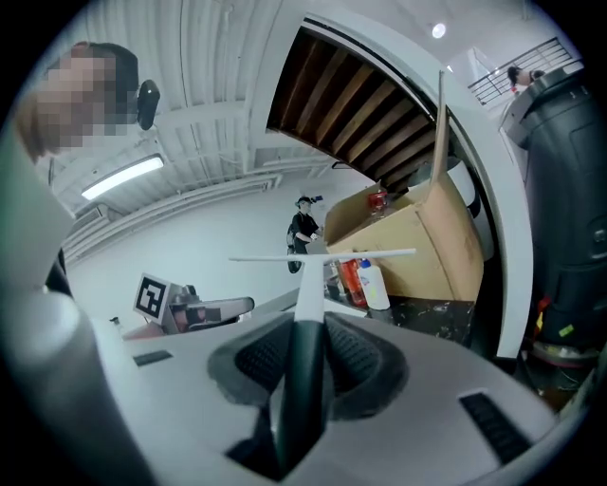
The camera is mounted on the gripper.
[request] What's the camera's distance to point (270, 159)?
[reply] The depth is 2.32 m.
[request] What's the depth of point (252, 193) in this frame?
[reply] Somewhere near 2.70 m.
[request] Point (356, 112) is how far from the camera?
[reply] About 1.28 m.
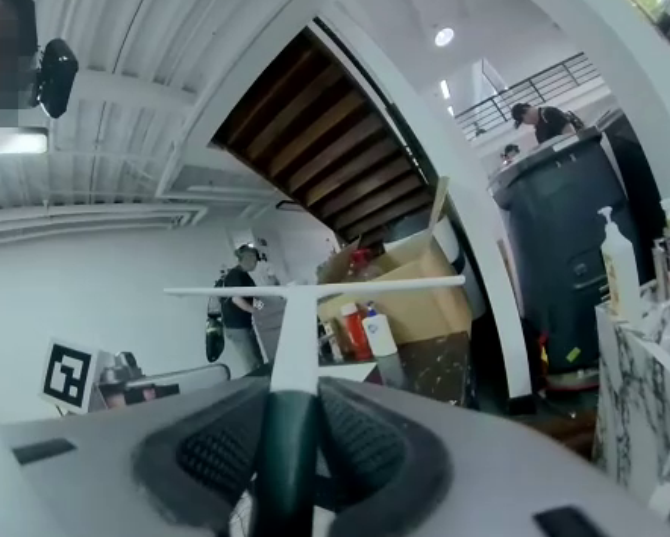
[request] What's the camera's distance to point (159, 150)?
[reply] The depth is 1.61 m.
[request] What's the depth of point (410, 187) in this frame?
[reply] Somewhere near 2.41 m.
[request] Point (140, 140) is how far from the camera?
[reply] About 1.39 m.
